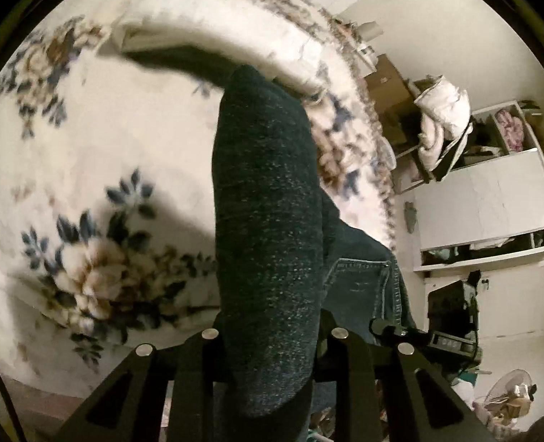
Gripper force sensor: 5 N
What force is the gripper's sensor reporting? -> The gripper's sensor is reporting a force of 5 N.
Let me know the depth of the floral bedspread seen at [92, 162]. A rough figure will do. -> around 15 centimetres
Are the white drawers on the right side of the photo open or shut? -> At least one of the drawers is open, with things visible inside.
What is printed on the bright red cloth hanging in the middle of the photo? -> The cloth in the middle is dark, not bright red, and has no visible print.
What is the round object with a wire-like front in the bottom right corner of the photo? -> It looks like an electric fan.
